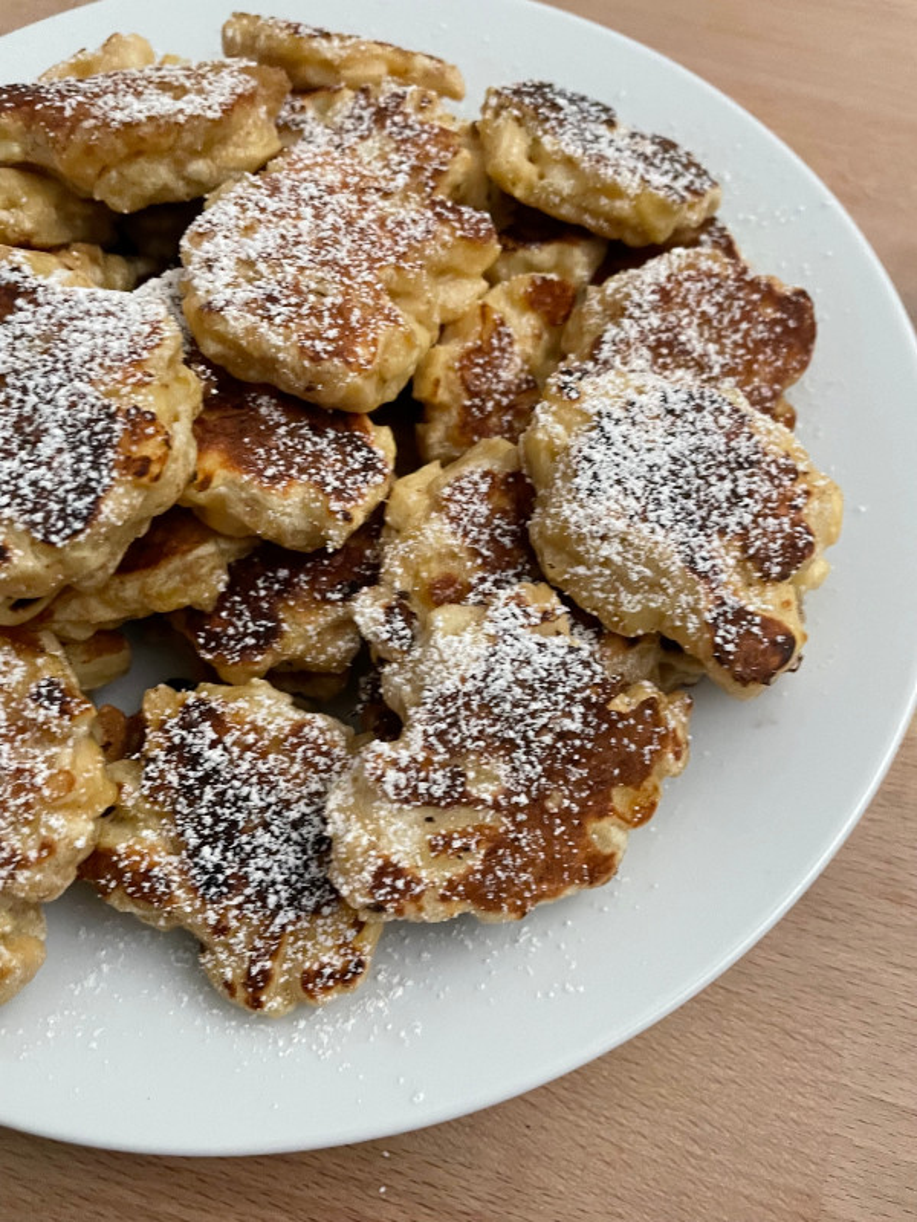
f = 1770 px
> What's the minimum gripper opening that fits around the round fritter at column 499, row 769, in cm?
Roughly 6.7cm.
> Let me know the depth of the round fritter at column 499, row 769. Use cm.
34.8cm, roughly.
